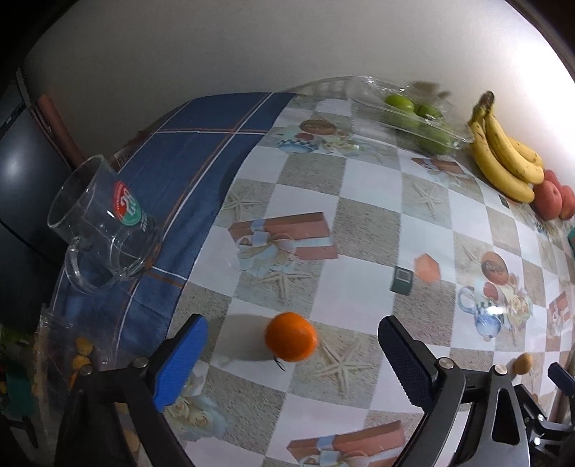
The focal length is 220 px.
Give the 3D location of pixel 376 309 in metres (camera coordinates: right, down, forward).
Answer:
(0.070, 0.047, 0.168)

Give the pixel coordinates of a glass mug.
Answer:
(104, 223)

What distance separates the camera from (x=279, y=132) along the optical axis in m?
0.276

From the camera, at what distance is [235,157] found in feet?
0.853

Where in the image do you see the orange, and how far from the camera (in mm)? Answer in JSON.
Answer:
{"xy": [291, 340], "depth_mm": 132}

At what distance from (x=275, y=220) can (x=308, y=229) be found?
0.033m

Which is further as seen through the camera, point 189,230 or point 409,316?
point 189,230

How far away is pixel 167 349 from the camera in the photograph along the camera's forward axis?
7.4 centimetres

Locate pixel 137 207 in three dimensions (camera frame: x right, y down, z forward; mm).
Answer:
(-147, -43, 171)

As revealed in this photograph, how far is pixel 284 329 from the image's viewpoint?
135mm

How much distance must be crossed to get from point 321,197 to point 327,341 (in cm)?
13.7

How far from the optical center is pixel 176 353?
0.073 m

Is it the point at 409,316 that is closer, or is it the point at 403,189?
the point at 409,316

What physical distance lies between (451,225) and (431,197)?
0.132ft

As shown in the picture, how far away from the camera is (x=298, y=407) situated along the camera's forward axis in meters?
0.139

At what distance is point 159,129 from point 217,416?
18.76 inches

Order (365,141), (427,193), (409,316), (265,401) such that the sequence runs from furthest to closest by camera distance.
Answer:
1. (365,141)
2. (427,193)
3. (409,316)
4. (265,401)

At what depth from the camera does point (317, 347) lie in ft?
0.524

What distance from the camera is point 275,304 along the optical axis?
0.177 meters

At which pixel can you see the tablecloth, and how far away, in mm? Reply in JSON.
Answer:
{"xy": [363, 295], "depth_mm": 175}
